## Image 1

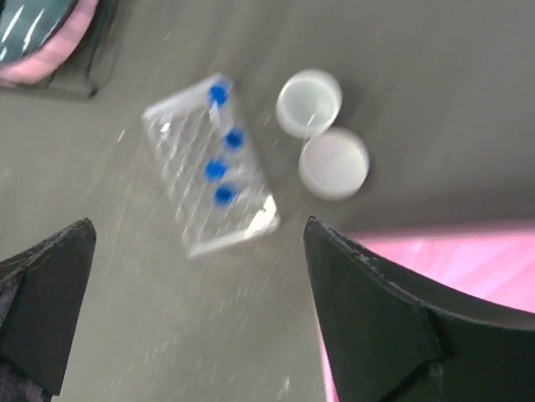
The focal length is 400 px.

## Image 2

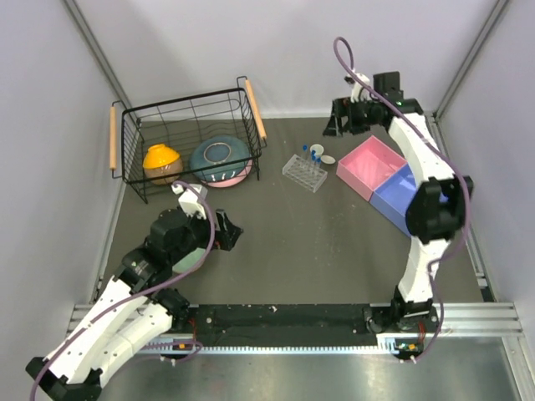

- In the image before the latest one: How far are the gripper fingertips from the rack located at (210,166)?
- 0.122 meters
